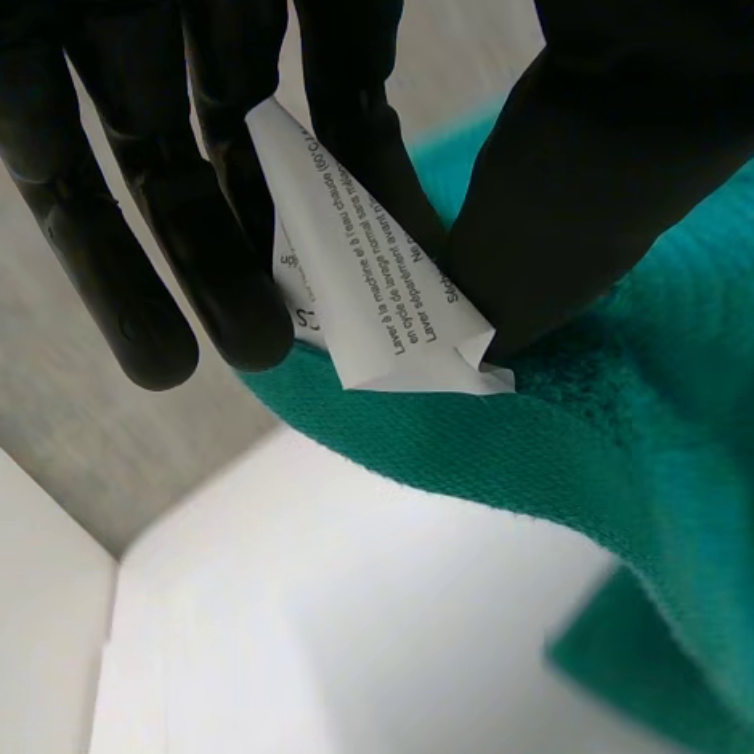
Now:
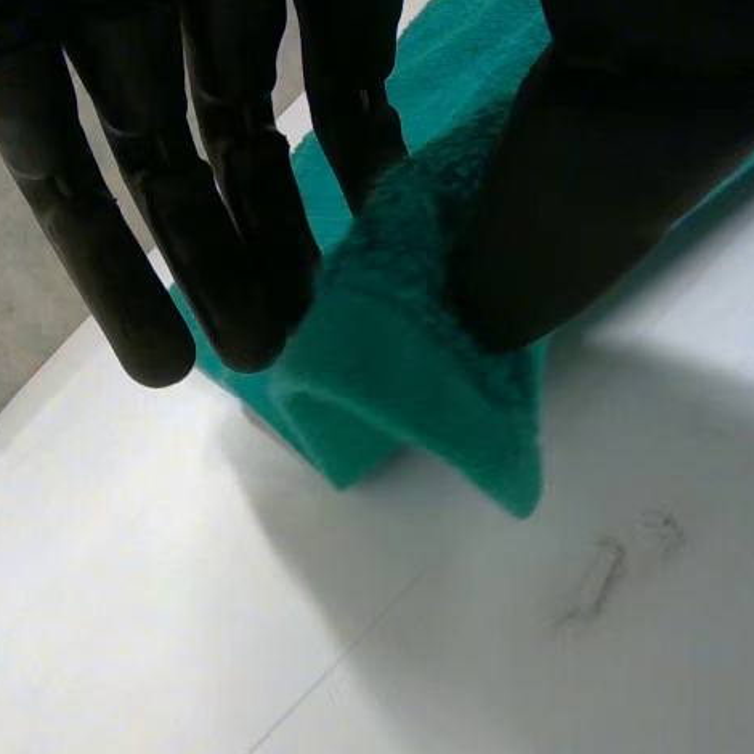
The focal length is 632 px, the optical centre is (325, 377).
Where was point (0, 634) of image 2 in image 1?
out of view
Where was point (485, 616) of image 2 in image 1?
out of view
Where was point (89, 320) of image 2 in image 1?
[221, 479]
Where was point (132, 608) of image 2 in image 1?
out of view
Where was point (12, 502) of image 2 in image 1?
[176, 668]
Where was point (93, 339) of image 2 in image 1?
[232, 512]
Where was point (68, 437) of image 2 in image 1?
[224, 623]
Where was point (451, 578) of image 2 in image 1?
out of view
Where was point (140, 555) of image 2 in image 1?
out of view
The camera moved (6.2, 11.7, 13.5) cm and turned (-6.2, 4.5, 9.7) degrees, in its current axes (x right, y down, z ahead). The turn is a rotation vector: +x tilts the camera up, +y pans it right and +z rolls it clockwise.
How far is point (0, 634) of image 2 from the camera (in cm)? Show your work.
Same point in image 1: out of view, so can't triangulate
Estimated depth ≈ 24.6 cm
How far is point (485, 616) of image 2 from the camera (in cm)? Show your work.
Same point in image 1: out of view, so can't triangulate
Estimated depth ≈ 11.3 cm
